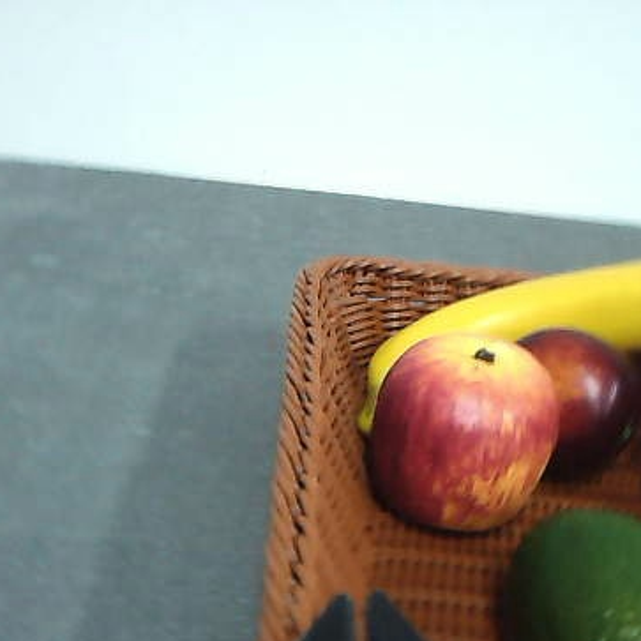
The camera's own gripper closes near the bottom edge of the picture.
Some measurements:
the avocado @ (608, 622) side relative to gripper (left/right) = right
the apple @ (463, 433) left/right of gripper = right
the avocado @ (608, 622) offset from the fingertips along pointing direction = 3.1 in
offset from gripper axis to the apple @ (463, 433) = right: 1.4 in and down: 1.2 in
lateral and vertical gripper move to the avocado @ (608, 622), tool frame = right: 2.6 in and down: 2.1 in
